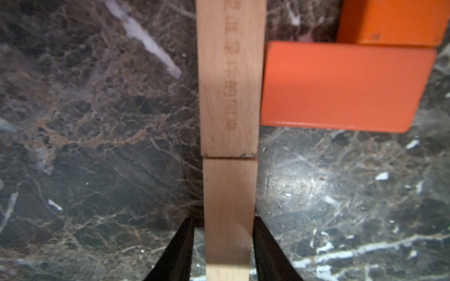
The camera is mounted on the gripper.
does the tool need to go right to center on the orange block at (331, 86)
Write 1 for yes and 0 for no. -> 1
